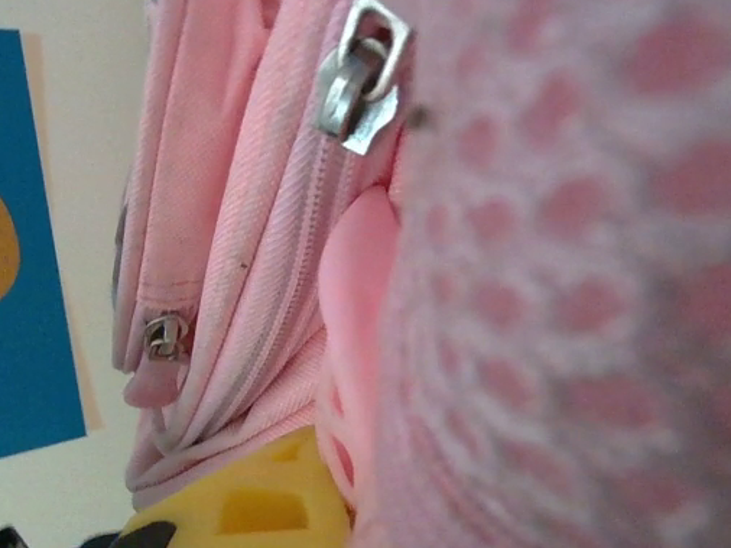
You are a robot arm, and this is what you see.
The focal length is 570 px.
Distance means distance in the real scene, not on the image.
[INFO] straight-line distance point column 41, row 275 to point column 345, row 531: 594 millimeters
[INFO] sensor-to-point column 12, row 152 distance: 533 millimeters
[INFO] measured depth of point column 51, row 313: 571 millimeters
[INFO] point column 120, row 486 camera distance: 634 millimeters
